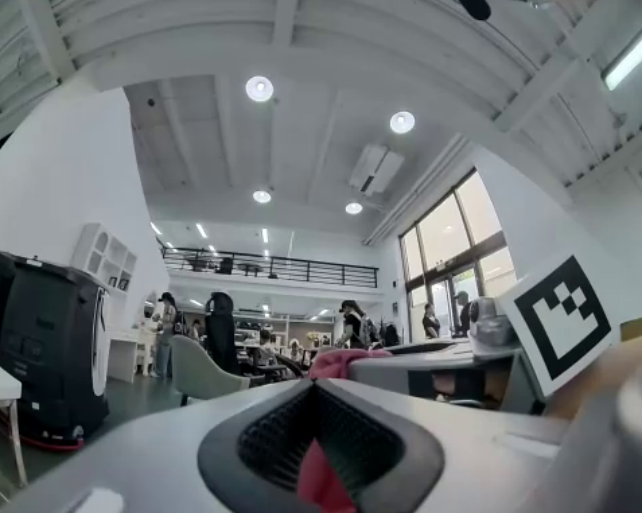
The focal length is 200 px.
Query: Depth estimate for pixel <378, 292>, please. [feet] No need to be exact.
Result: 22 ft.
Query: Depth estimate for pixel <388, 158>, please. [feet] No need to be exact.
Result: 16 ft.
Query: Depth estimate for pixel <187, 234>, please. [feet] No need to be exact.
Result: 22 ft.
Query: Depth estimate for pixel <487, 271>, please. [feet] No need to be exact.
Result: 11 ft.
Query: Depth estimate for pixel <465, 280>, please. [feet] No need to be exact.
Result: 13 ft.
